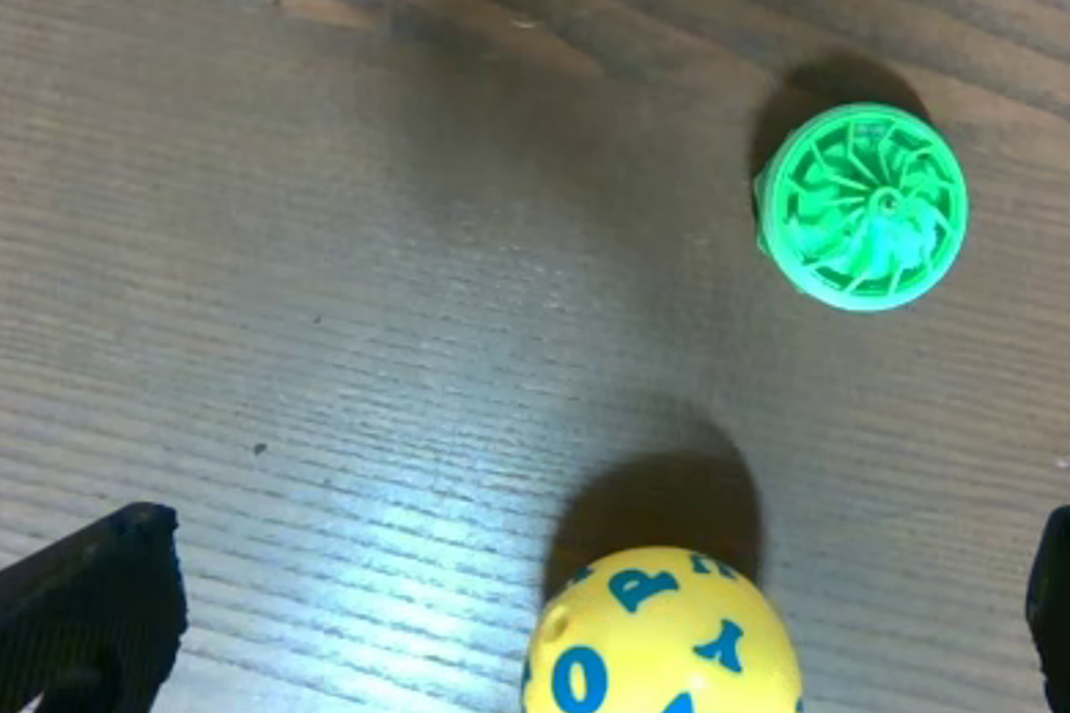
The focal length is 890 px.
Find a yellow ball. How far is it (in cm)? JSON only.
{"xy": [662, 651], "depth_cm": 18.8}
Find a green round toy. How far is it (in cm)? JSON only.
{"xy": [865, 207], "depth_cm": 22.0}
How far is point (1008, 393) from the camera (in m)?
0.25
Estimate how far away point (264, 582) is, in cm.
24.0
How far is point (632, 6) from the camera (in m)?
0.24
